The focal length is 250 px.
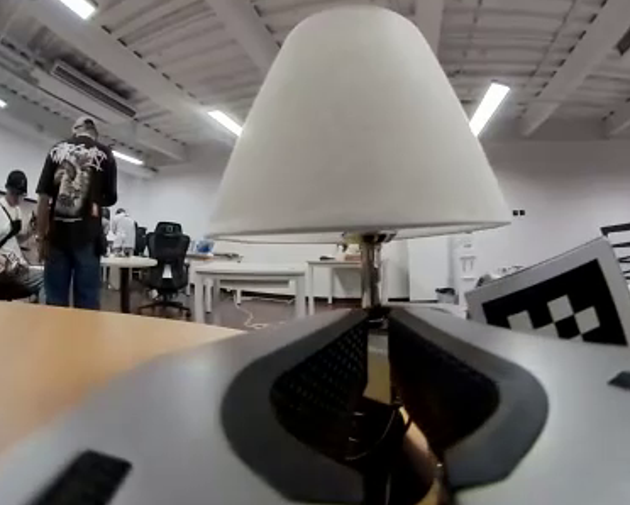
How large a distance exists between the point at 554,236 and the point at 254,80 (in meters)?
4.469

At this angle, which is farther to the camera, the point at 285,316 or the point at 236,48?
the point at 285,316

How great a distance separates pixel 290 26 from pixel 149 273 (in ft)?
9.611

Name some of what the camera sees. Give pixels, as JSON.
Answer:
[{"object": "shade", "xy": [358, 124]}]

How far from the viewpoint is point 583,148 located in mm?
2287

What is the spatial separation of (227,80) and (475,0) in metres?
2.693

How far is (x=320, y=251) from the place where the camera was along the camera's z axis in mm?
3749

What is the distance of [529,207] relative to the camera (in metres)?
2.728

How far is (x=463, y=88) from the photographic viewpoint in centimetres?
223.4

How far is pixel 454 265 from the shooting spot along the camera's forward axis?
306.6cm

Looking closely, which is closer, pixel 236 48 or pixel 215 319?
pixel 236 48

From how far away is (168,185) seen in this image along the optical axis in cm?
441.7

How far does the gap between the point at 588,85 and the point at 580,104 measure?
0.506 meters

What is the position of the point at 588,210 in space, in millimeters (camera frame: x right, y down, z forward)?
(3884, -338, 2380)

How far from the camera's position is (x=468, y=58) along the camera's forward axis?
1.729m

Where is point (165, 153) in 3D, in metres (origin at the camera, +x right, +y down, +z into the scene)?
(-2.656, -1.560, 3.986)

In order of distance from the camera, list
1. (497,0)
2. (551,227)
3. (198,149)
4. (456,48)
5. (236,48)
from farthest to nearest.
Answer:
(198,149), (551,227), (236,48), (456,48), (497,0)

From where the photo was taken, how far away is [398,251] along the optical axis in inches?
136.25
